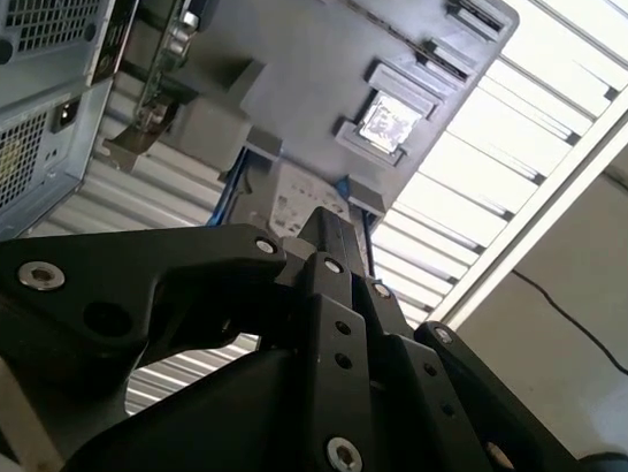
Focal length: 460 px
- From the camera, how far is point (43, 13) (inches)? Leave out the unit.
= 8.1
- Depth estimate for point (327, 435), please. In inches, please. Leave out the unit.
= 2.5
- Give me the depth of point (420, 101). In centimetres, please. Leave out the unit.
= 33.4
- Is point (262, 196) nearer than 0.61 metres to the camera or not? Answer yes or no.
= Yes.
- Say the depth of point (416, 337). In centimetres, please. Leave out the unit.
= 11.3
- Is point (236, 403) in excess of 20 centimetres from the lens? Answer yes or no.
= No.
